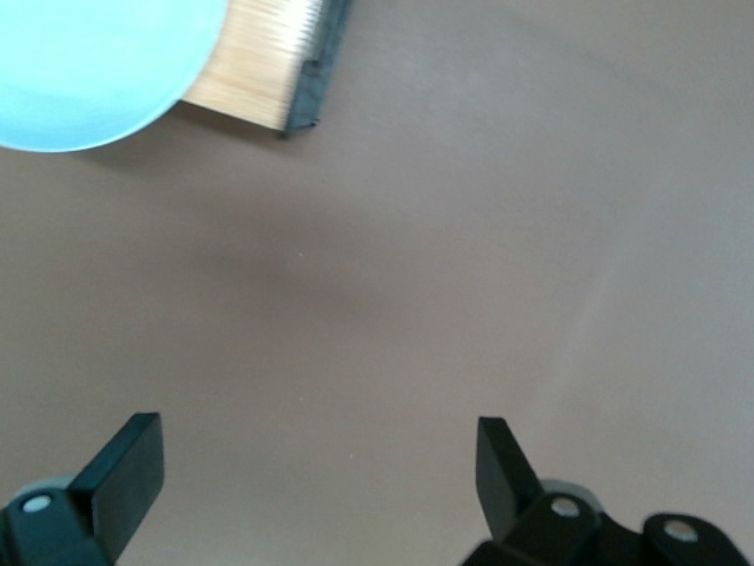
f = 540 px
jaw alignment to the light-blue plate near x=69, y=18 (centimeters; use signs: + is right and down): -14, -16
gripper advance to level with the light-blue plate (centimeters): 13
